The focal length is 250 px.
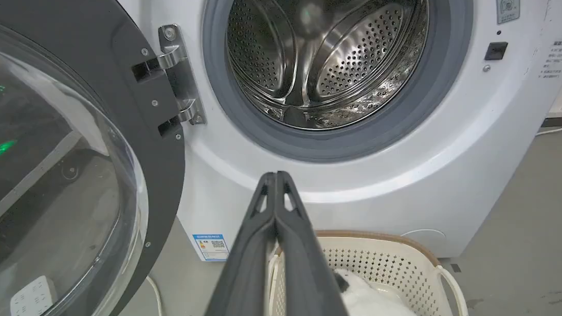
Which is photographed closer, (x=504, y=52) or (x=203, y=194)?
(x=504, y=52)

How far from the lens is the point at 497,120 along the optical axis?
35.1 cm

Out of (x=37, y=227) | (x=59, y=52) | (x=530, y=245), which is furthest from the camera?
(x=530, y=245)

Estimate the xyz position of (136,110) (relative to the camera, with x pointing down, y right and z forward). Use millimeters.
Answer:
(-54, -166, 280)

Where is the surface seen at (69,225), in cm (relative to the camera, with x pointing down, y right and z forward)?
(7.8, -24.4, 27.5)

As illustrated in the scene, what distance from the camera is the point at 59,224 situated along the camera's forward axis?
0.883 ft

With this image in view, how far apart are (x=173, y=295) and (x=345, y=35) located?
0.774 m

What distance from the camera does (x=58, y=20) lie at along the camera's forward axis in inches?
7.92

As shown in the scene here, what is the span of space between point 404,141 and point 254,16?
1.547ft

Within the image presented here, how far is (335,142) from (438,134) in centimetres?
15.8

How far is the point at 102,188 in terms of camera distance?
27.6cm

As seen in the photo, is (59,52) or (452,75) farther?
(452,75)

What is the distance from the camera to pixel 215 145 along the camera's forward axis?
421 mm

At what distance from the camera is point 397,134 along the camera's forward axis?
0.392 meters

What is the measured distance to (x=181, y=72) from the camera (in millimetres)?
341

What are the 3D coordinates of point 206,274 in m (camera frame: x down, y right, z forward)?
(0.290, -0.186, 0.618)

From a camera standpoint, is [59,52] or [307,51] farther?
[307,51]

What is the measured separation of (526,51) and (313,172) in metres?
0.327

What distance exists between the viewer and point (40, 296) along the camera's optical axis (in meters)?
0.261

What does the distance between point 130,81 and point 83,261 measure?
22.0cm

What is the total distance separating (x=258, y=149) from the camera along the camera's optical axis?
426 millimetres

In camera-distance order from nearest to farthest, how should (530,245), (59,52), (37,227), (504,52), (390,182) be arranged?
(59,52) < (37,227) < (504,52) < (390,182) < (530,245)

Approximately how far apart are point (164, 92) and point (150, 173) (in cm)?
10.4
